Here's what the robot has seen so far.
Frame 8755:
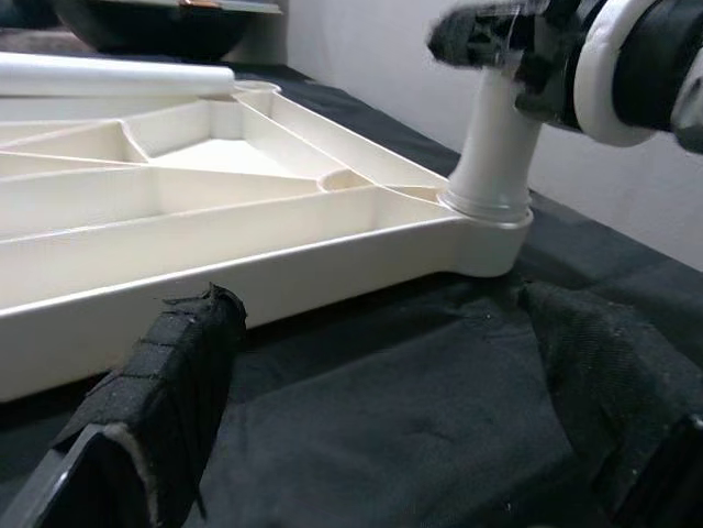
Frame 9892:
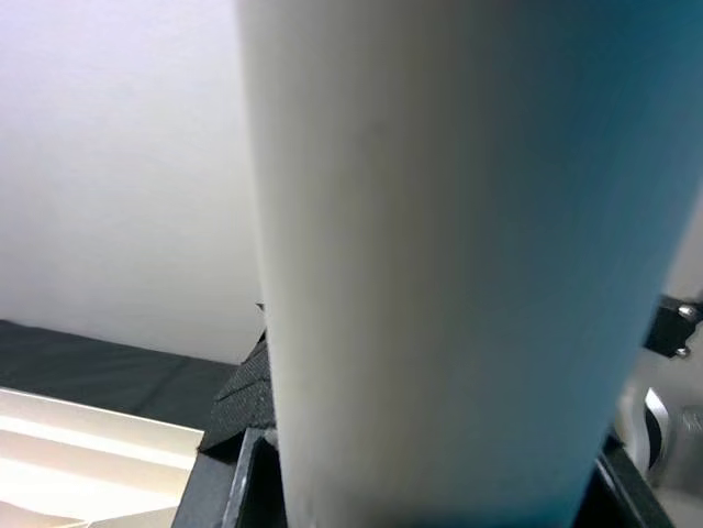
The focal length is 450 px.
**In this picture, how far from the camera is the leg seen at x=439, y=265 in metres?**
0.05

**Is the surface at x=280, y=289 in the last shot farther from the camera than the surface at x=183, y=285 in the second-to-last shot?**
Nope

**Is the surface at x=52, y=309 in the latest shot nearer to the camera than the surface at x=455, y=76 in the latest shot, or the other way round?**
surface at x=455, y=76 in the latest shot

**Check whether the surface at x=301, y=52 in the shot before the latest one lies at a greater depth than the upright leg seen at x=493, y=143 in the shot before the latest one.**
Yep

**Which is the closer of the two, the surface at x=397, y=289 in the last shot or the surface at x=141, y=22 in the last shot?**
surface at x=397, y=289 in the last shot

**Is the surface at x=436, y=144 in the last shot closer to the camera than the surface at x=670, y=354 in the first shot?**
Yep

